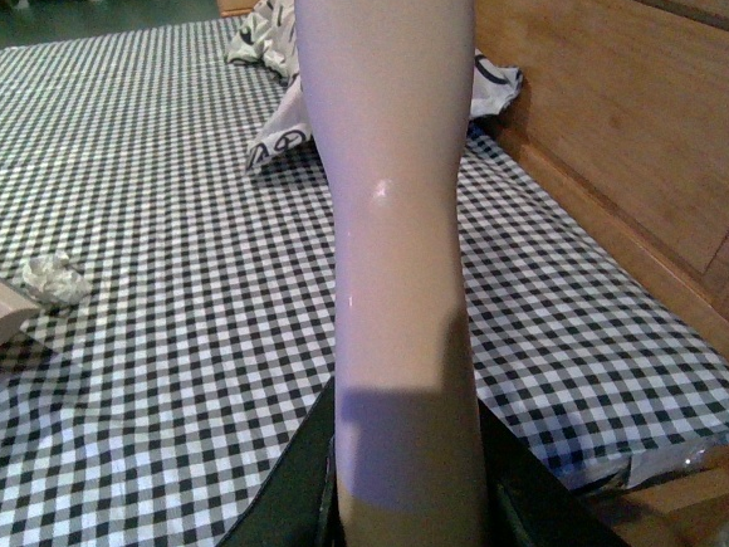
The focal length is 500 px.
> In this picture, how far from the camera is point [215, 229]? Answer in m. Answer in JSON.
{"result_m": 0.652}
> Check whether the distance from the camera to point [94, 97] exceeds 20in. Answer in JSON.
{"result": true}
